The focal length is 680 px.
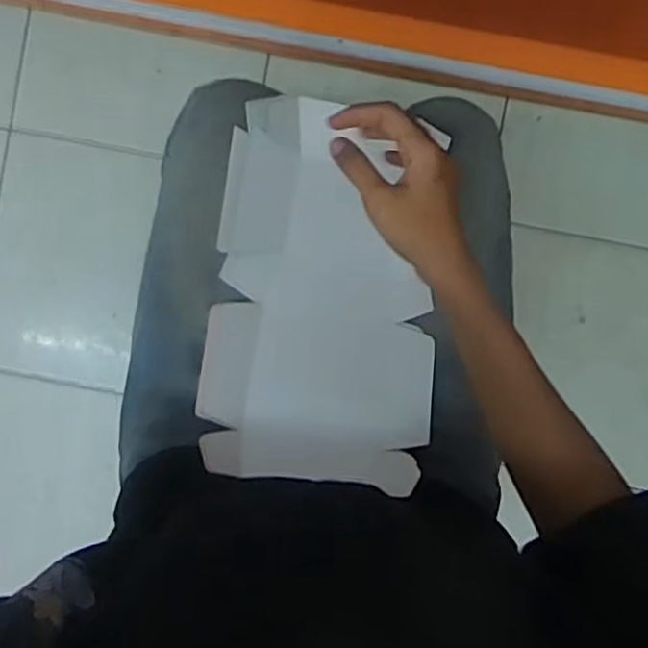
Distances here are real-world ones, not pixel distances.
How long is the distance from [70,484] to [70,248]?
383mm

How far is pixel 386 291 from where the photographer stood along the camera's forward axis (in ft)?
1.884

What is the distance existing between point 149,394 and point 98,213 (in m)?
0.643

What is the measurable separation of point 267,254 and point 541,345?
656 millimetres

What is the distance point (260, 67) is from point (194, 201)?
1.973 feet

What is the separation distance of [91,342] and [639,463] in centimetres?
91.1

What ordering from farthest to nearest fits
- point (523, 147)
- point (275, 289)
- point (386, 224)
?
point (523, 147)
point (275, 289)
point (386, 224)

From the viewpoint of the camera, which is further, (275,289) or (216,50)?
(216,50)

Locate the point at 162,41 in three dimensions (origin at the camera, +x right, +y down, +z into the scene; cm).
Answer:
(-25.5, -44.7, 108.3)

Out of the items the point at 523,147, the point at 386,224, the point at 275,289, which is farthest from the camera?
the point at 523,147

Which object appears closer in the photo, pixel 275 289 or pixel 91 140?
pixel 275 289

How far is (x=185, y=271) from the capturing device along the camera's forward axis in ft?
1.863

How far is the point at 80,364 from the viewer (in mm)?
1133

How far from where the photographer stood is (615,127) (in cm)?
108.4

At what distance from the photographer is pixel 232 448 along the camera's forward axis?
51.3 centimetres

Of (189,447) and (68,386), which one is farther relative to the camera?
(68,386)

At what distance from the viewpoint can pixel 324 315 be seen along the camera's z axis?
56.9cm

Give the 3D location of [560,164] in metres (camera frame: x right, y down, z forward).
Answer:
(0.376, -0.252, 1.085)

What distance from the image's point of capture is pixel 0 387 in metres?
1.104

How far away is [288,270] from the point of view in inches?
22.69

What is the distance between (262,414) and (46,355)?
719 millimetres

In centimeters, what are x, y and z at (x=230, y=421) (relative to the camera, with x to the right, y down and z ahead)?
(-7.2, 7.5, 52.2)

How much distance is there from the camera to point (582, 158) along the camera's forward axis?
1.090m
